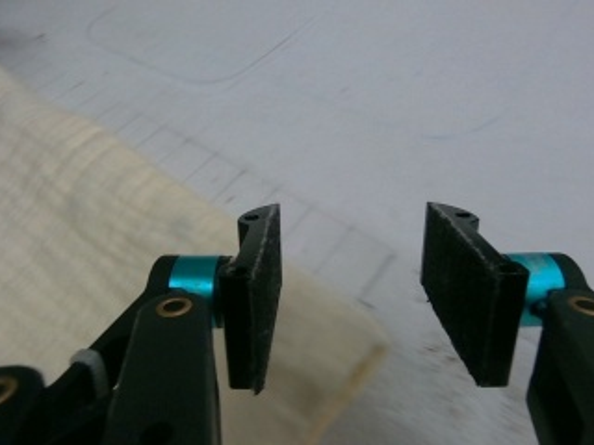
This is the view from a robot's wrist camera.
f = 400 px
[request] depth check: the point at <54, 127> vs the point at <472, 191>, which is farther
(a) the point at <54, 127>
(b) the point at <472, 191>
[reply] (a) the point at <54, 127>
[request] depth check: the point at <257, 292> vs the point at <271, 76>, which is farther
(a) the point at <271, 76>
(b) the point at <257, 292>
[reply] (a) the point at <271, 76>
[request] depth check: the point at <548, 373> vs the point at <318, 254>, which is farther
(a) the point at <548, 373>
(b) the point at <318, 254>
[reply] (b) the point at <318, 254>
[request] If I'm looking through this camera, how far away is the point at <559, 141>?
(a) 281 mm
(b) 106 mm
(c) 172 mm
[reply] (c) 172 mm
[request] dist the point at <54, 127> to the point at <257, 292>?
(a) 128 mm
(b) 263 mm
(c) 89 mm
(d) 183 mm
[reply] (d) 183 mm
